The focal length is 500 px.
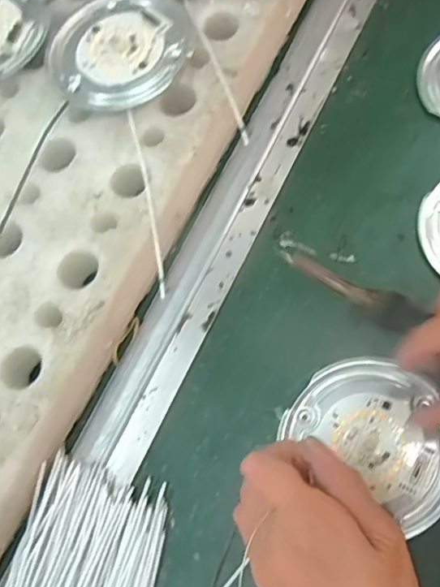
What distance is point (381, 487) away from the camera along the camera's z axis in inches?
10.55

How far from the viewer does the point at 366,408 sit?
0.289 meters

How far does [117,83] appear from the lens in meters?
0.388

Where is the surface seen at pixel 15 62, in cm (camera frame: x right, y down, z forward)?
(-14.5, -16.5, 42.0)

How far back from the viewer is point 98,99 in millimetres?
389

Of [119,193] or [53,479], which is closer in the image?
[53,479]

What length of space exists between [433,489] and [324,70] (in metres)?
0.321

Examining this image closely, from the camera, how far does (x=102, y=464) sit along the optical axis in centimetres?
31.5

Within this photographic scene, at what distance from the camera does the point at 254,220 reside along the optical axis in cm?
36.4

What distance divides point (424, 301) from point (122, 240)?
20.2 centimetres

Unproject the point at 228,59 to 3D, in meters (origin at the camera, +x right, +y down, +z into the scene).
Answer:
(0.009, -0.163, 0.382)

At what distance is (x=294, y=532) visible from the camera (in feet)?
0.710

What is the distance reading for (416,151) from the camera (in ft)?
1.179

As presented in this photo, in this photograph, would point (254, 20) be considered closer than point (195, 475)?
No

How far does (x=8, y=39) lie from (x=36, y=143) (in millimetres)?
93

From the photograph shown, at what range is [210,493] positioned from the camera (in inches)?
11.85

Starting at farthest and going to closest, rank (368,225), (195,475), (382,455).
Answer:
1. (368,225)
2. (195,475)
3. (382,455)

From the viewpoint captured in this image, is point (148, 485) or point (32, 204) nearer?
point (148, 485)

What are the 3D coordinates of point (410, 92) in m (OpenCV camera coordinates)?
(0.144, -0.149, 0.379)

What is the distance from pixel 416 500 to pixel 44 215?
11.77 inches

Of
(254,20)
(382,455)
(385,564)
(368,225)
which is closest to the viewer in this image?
(385,564)

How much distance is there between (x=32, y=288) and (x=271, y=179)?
0.178 meters

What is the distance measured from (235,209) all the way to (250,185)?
0.022 meters
